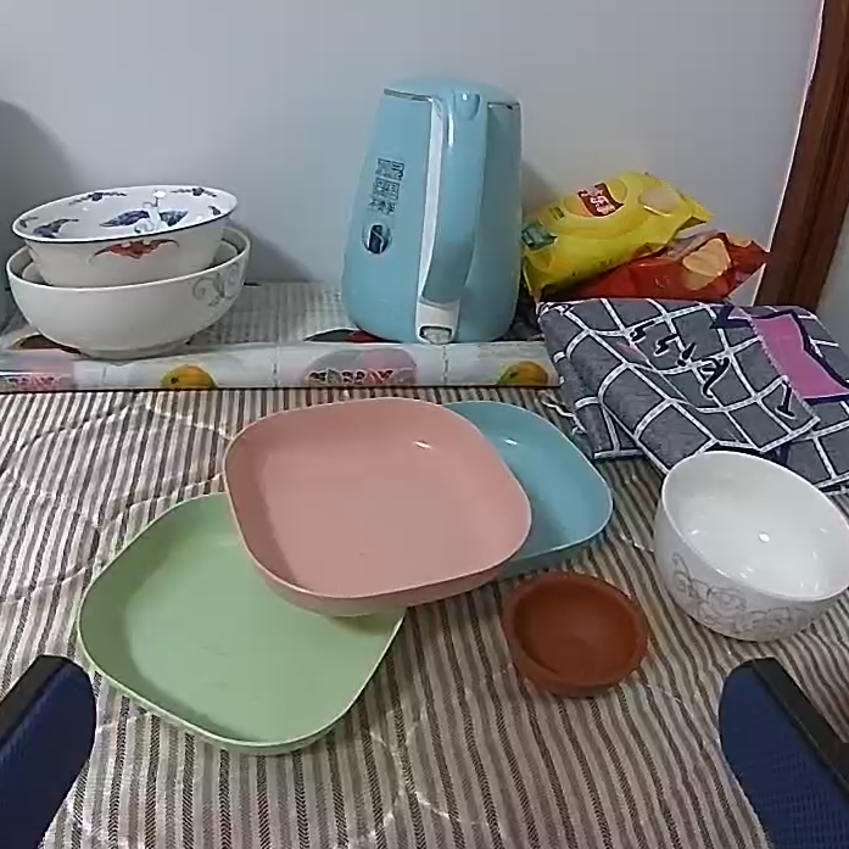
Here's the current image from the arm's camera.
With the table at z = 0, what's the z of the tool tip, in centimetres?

18.9 cm

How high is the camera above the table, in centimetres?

29.4 cm

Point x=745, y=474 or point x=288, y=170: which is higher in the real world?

point x=288, y=170

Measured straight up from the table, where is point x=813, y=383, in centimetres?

4.9 cm

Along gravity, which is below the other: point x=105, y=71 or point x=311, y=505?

point x=311, y=505

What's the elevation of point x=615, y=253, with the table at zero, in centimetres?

8.0 cm

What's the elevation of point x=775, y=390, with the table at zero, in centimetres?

4.4 cm

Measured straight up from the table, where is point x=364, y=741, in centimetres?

0.0 cm

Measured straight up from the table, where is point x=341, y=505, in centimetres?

3.5 cm

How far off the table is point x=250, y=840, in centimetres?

0.0 cm

